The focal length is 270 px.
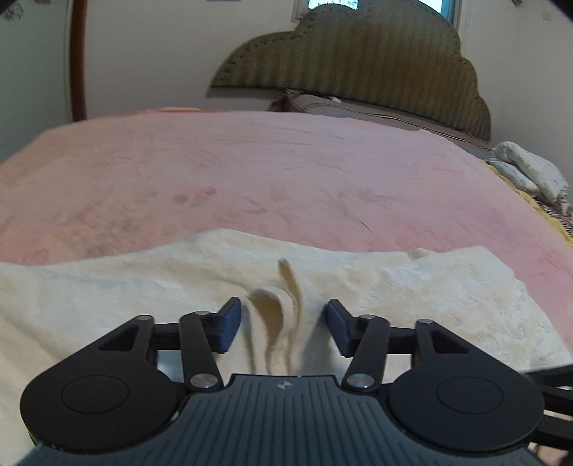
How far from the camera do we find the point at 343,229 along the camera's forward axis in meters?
0.261

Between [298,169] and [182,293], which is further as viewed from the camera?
[298,169]

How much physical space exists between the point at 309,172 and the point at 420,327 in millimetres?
276

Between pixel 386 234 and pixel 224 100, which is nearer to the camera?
pixel 386 234

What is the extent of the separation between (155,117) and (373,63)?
122.4 cm

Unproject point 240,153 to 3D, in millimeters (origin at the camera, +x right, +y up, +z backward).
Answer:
(-58, 118, -343)

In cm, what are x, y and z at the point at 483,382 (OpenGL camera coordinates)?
(5.2, -3.7, -4.7)

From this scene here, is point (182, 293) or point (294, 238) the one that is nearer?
point (182, 293)

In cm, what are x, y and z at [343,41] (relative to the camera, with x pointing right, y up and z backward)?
(30.4, 100.6, -104.3)

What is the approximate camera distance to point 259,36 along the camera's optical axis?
995mm

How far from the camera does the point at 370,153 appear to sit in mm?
436

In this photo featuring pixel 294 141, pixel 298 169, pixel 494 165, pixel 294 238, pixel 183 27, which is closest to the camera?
pixel 294 238

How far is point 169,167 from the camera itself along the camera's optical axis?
0.286 m

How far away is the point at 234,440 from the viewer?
1.59 inches

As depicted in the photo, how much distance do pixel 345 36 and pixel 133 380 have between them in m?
1.487

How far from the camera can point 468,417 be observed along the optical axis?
3.8 centimetres

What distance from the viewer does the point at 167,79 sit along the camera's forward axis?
103.3 cm

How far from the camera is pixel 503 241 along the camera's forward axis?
11.93 inches

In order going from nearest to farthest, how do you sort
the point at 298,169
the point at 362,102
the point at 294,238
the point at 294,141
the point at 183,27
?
1. the point at 294,238
2. the point at 298,169
3. the point at 294,141
4. the point at 183,27
5. the point at 362,102

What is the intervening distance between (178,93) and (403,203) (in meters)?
1.227

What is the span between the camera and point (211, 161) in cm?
31.2

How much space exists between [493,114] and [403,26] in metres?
1.106

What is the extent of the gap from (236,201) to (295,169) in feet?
0.351
